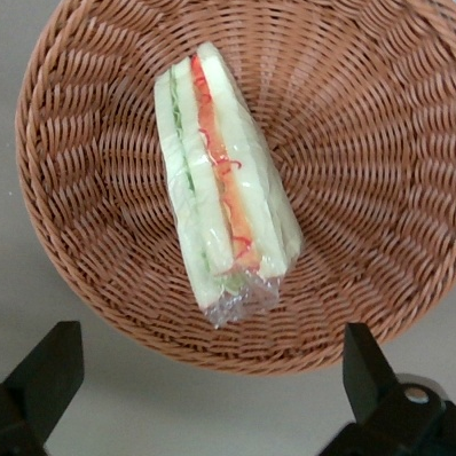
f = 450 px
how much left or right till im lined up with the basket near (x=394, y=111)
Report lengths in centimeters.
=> right 10.9 cm
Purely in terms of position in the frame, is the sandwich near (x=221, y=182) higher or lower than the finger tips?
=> higher
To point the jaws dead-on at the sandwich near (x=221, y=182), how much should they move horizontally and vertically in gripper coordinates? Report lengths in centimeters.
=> left 0.1 cm, then up 4.4 cm
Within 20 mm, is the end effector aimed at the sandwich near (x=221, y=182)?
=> no
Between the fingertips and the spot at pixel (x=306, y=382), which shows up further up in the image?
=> the fingertips
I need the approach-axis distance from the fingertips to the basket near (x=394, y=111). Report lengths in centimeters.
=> 14.3 cm
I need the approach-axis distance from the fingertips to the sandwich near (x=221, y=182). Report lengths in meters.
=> 0.069 m
